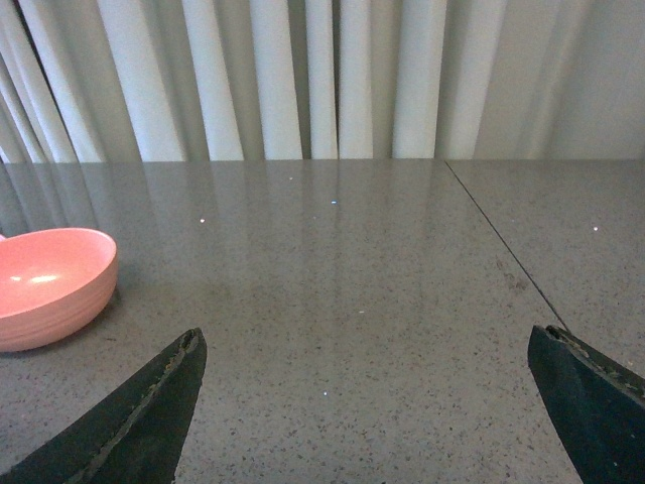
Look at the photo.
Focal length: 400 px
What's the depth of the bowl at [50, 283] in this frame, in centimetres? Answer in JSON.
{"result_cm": 38.8}
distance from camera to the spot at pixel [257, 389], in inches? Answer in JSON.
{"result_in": 11.2}
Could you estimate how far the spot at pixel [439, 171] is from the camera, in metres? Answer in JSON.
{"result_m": 0.660}
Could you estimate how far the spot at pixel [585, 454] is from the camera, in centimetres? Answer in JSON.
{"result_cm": 7.9}
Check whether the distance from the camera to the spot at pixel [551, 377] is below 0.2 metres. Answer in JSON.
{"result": true}
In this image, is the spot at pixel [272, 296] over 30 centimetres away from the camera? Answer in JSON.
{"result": true}
